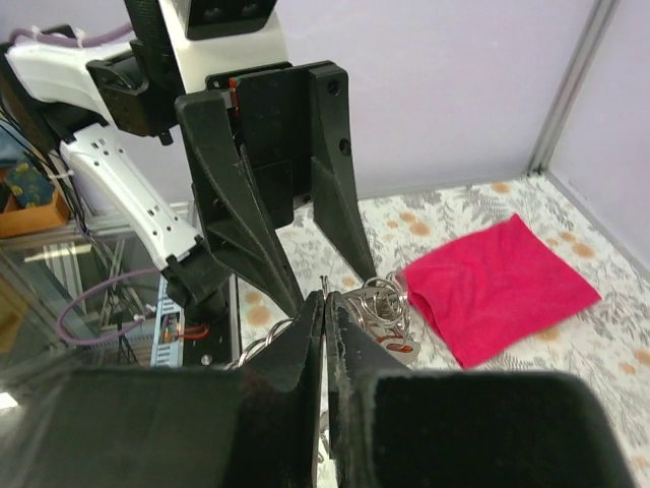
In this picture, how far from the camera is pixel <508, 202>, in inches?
32.8 inches from the camera.
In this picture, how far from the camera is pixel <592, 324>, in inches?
24.5 inches from the camera.
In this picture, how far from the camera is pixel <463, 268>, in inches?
26.6 inches from the camera.
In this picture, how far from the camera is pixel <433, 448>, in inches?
1.2 inches from the camera.
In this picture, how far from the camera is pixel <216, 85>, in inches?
7.9 inches from the camera.
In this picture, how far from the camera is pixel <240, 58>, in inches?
7.9 inches from the camera.
